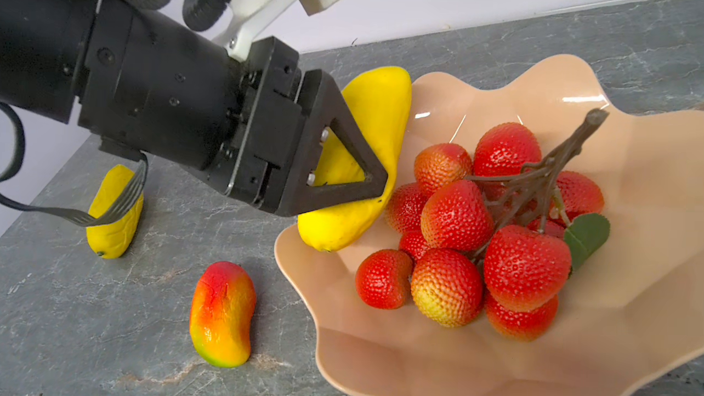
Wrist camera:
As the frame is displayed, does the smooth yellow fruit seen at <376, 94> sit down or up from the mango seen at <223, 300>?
Up.
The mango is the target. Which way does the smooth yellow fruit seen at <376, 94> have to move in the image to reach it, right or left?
Left.
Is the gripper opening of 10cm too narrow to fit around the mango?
No.
